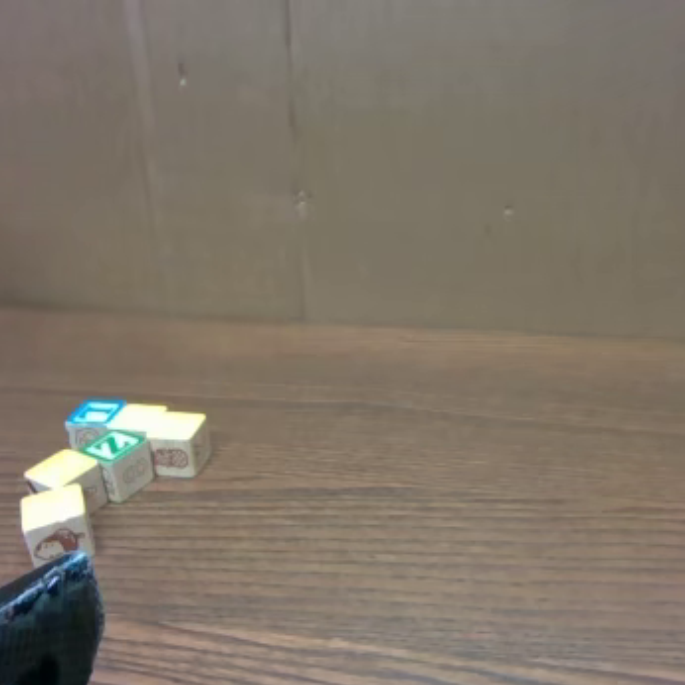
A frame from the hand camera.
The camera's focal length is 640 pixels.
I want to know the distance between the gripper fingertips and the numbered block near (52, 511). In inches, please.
Looks like 12.2 inches.
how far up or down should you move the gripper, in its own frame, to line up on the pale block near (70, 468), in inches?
The up/down move of the end effector in its own frame that lines it up with the pale block near (70, 468) is 5.7 inches down.
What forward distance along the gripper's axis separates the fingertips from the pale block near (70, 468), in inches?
About 9.4 inches along the axis.
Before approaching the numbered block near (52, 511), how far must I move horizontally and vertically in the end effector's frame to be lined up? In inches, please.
Move 7.4 inches to the left and 5.7 inches down.
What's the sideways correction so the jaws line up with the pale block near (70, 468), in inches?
Something like 7.8 inches to the left.
